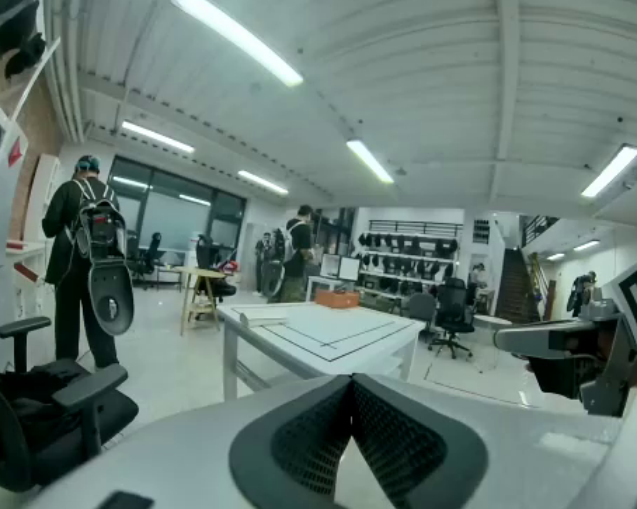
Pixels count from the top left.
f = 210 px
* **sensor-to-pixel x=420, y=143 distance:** 2.6 meters
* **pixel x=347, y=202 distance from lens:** 5.3 meters
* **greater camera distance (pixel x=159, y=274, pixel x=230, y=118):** Pixel x=159, y=274
